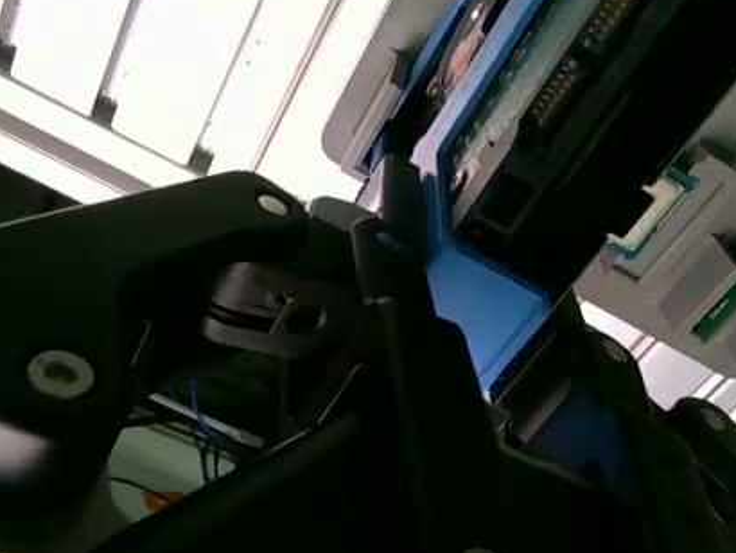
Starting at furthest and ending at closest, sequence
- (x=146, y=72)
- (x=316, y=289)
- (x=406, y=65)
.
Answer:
(x=146, y=72) → (x=406, y=65) → (x=316, y=289)

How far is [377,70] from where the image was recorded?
242 millimetres

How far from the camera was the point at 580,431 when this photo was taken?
0.347ft

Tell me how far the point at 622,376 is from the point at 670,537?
4.0cm

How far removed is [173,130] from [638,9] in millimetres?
211

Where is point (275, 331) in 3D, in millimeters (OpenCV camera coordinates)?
(-14, 8, 107)

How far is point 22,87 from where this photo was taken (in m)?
0.268

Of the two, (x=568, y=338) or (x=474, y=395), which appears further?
(x=568, y=338)

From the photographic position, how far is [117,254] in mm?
84

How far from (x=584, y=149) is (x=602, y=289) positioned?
189 millimetres

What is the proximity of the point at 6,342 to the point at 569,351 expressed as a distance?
0.087 meters

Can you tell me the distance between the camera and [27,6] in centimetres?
25.3

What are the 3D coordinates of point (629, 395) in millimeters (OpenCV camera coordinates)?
(41, 19, 110)

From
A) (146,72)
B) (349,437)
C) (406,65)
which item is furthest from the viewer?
(146,72)

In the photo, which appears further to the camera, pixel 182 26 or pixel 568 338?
pixel 182 26

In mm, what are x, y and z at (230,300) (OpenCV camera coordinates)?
(-20, 4, 103)

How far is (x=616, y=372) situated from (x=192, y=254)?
69 mm

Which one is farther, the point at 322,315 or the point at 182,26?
the point at 182,26

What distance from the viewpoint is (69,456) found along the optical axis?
0.064m

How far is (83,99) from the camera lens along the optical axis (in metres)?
0.268

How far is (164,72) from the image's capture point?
0.260 metres

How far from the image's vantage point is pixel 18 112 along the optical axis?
0.899 ft

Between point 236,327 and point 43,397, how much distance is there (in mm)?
42
